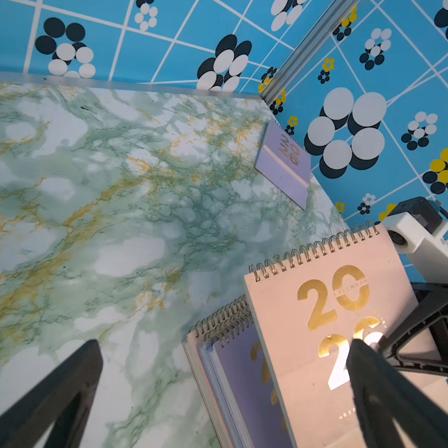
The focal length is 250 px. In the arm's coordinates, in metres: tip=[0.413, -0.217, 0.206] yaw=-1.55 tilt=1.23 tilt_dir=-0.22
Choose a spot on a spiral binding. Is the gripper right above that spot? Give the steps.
Spiral binding: pixel (301, 251)
Spot straight below the gripper: (97, 395)
Error right in the picture ≈ 0.118 m
Error up in the picture ≈ 0.100 m
Picture right, in the arm's axes = (cos(yaw), sin(yaw)) = (cos(-1.55), sin(-1.55)) = (0.021, -1.000)
Picture up, in the arm's axes = (-sin(yaw), cos(yaw)) = (1.000, 0.021)
Move = error right × picture right + error up × picture up = 0.118 × (0.021, -1.000) + 0.100 × (1.000, 0.021) = (0.102, -0.116) m
Goal = tip + move = (0.413, -0.217) + (0.102, -0.116) = (0.515, -0.333) m
Distance to move = √(0.102² + (-0.116)²) = 0.154 m
Lined up (within 0.02 m)? 0.154 ≥ 0.02, so no
